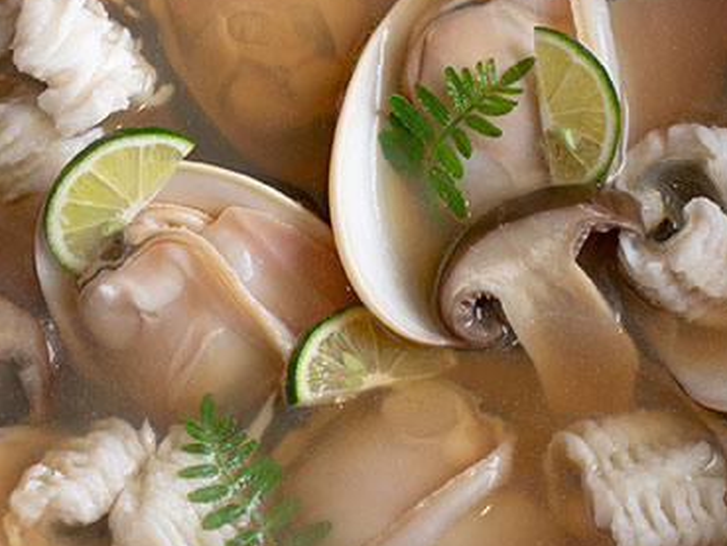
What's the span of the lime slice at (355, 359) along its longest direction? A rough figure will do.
0.03 meters.
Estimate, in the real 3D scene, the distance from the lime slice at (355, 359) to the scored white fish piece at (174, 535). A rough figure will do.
0.05 meters.
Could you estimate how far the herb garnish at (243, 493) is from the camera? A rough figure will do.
0.37 meters.
